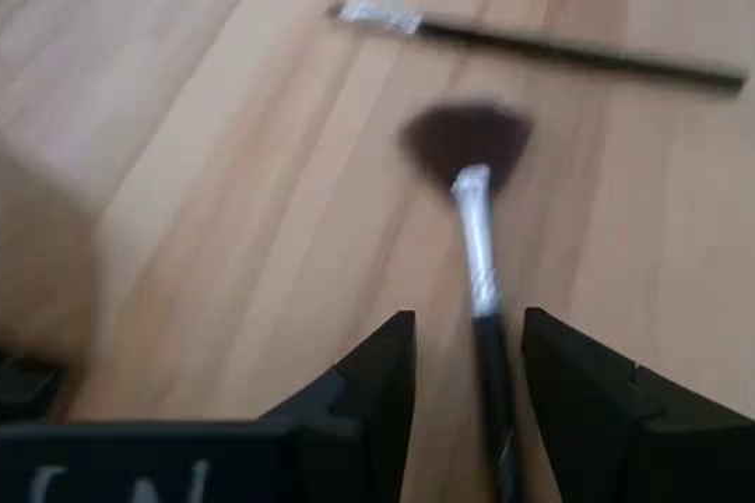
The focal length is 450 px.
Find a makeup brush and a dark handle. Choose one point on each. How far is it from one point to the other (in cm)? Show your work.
Makeup brush: pixel (464, 139), depth ≈ 12.0 cm
Dark handle: pixel (596, 56), depth ≈ 12.7 cm
Difference in the image plane ≈ 4.5 cm
Depth difference = 12.7 − 12.0 = 0.7 cm
Total distance = √(difference in the image plane² + depth difference²) = √(4.5² + 0.7²) = 4.6 cm
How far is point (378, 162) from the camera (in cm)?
11.8
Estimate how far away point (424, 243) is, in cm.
10.8
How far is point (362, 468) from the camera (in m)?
0.057
